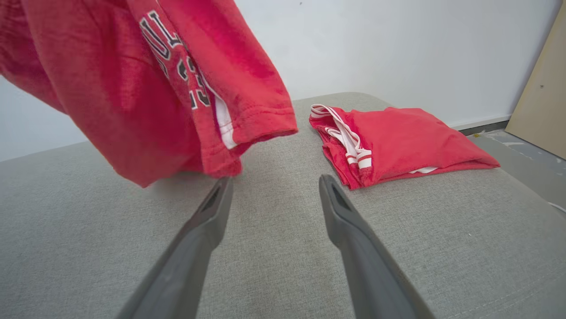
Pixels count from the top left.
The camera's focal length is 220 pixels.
* **foreground pick, the surface at x=438, y=107 vs the surface at x=127, y=287:** the surface at x=127, y=287
* **Euclidean the surface at x=326, y=300–the surface at x=284, y=48:** 24.0 inches
* **depth to the surface at x=446, y=180:** 9.7 inches
* **lens-to-surface at x=326, y=300 distance:** 6.8 inches
* **the surface at x=284, y=48 depth value:** 23.1 inches
* **depth reading for the surface at x=363, y=305:** 2.5 inches
